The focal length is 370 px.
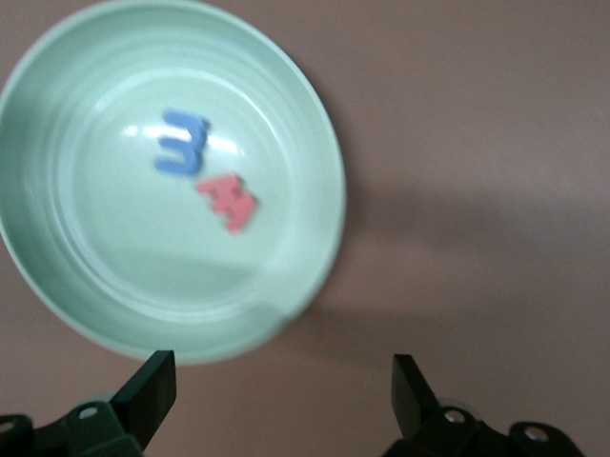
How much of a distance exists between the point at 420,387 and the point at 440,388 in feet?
0.471

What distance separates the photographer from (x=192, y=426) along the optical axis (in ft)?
0.853

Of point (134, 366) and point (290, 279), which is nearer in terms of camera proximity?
point (290, 279)

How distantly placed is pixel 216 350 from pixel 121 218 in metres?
0.101

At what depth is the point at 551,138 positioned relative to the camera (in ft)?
0.695

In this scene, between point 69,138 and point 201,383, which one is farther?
point 201,383

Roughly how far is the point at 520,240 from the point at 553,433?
153mm

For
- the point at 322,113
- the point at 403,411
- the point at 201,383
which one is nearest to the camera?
the point at 403,411

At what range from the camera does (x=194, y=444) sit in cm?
26.3

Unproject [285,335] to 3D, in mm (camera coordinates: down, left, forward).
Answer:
(68, 15, 243)

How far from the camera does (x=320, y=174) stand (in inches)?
8.03

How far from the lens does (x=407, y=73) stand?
20.9 cm

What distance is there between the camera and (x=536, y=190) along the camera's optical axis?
218 millimetres

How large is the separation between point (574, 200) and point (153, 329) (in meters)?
0.267

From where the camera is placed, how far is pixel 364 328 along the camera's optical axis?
0.240m

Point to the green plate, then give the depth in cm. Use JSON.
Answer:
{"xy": [315, 248], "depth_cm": 21.0}

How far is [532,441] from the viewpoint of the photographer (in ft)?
0.305

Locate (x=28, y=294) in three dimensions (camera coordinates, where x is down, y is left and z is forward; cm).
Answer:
(4.2, 18.9, 24.7)
